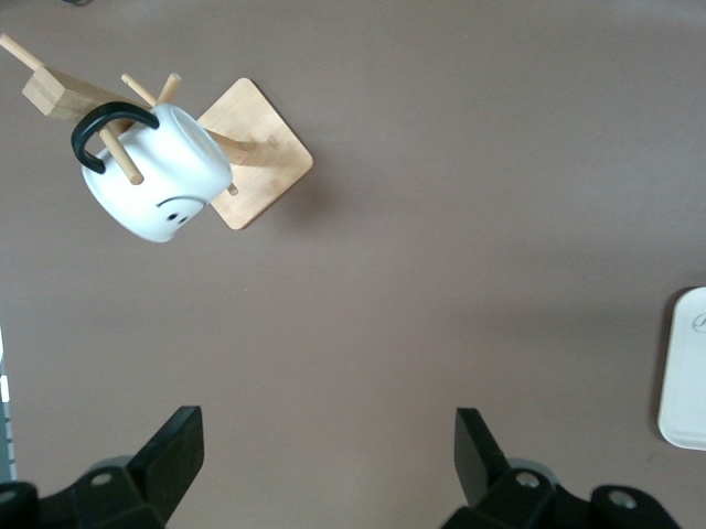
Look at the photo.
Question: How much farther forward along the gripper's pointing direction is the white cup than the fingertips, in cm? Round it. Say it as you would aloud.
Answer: Eighteen centimetres.

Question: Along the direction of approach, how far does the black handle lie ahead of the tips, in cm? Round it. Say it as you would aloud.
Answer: Sixteen centimetres.

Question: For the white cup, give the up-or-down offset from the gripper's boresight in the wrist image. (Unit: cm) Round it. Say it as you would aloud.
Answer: Thirteen centimetres up.

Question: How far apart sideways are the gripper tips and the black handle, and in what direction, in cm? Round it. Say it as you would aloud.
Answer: Seventeen centimetres left.

